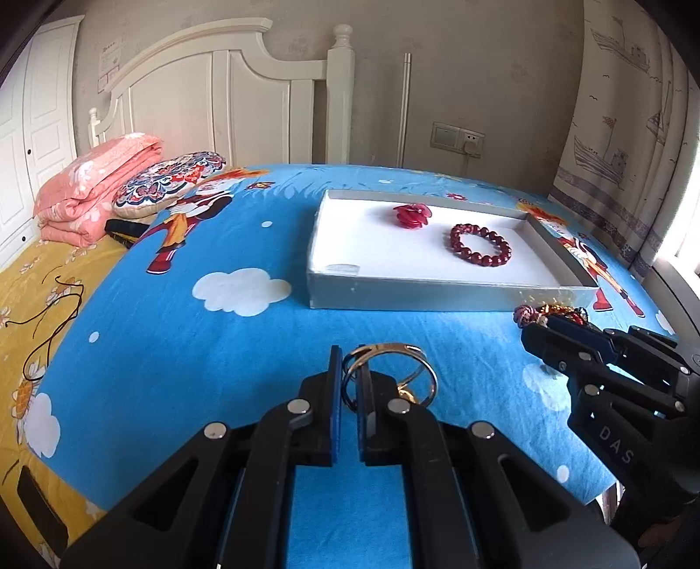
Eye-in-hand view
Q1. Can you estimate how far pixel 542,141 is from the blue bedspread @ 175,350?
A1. Approximately 1.05 m

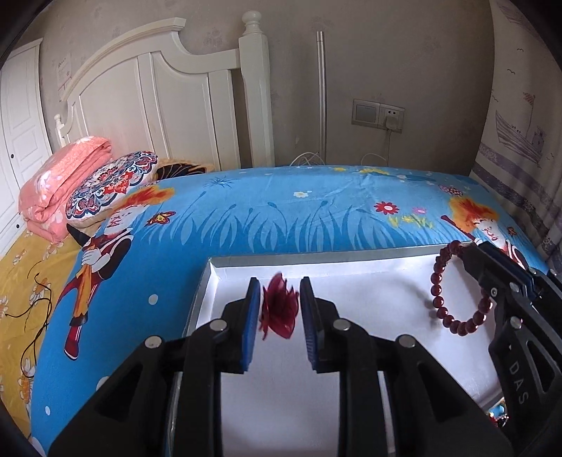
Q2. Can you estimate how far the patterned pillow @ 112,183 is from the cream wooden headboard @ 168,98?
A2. Approximately 0.39 m

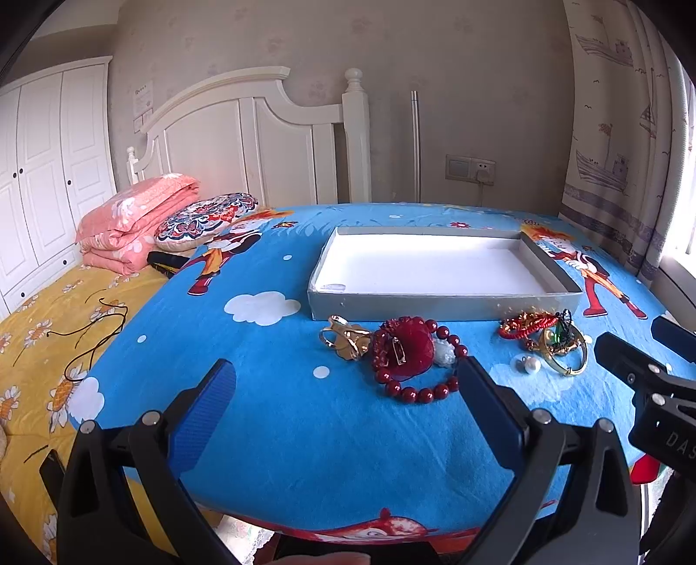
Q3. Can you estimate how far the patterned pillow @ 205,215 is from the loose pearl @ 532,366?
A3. Approximately 0.80 m

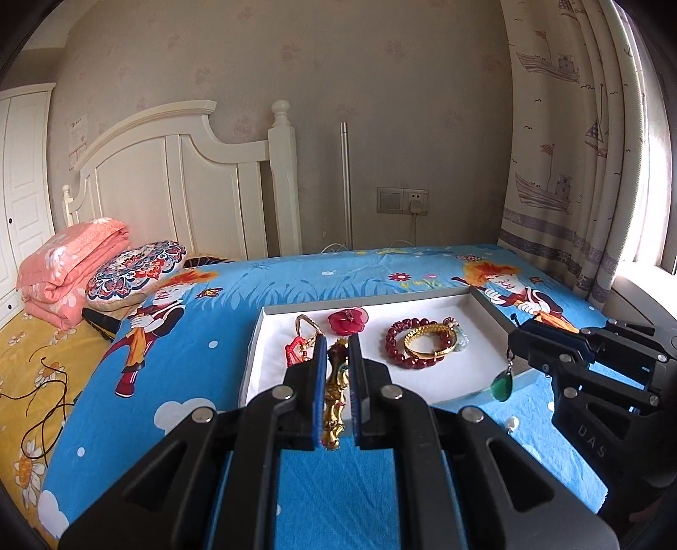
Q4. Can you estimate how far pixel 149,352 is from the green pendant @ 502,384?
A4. Approximately 0.39 m

